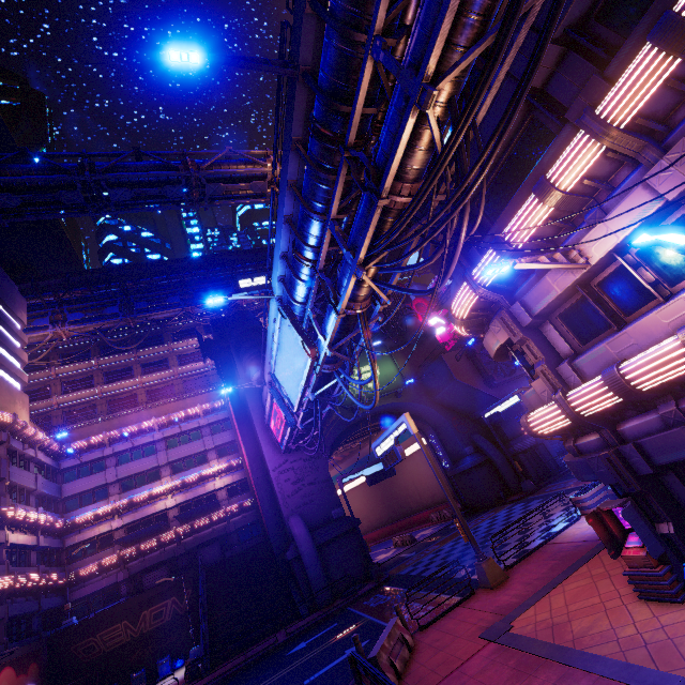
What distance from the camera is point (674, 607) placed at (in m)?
7.29

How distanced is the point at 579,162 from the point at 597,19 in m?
3.36

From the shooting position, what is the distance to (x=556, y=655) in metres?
7.56

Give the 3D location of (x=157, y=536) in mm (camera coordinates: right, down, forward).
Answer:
(-18480, 19444, 34281)

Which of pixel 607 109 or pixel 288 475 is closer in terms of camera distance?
pixel 607 109

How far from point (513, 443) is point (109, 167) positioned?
36900 mm

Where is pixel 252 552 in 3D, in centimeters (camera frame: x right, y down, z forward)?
(-836, 1943, 3164)

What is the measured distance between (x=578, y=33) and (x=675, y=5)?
8.39 ft

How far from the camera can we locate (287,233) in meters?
14.5

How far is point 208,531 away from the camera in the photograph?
119 ft

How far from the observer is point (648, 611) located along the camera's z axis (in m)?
7.55

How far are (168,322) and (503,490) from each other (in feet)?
160

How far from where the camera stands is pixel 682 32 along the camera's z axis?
19.5 feet

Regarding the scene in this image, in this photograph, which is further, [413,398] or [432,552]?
[413,398]

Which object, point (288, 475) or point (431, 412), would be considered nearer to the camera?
point (288, 475)

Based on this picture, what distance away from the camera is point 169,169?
19.4 metres

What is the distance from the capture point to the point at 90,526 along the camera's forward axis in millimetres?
34375

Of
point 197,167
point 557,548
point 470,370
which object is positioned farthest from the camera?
point 470,370

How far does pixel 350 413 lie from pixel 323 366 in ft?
53.9

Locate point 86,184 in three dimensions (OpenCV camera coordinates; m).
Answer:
(-13.50, -8.31, 18.03)

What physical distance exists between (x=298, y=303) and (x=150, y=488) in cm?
3252

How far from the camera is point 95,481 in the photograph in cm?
3612

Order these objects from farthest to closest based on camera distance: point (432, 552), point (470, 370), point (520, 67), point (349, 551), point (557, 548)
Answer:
point (470, 370)
point (349, 551)
point (432, 552)
point (557, 548)
point (520, 67)
